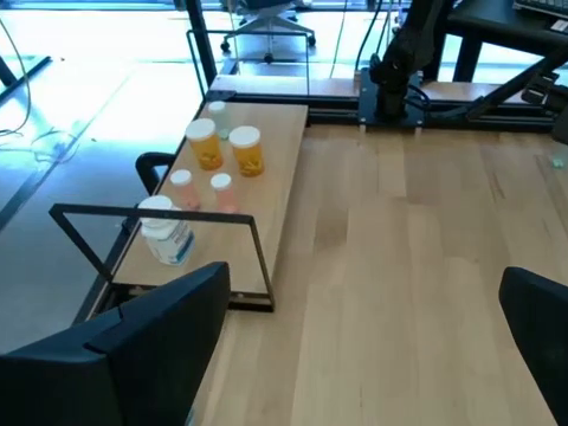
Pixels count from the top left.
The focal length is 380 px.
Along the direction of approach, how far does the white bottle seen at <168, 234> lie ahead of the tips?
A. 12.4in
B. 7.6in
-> A. 12.4in
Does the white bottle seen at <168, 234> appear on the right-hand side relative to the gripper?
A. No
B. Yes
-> A. No
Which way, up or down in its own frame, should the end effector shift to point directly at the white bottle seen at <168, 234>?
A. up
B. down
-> B. down
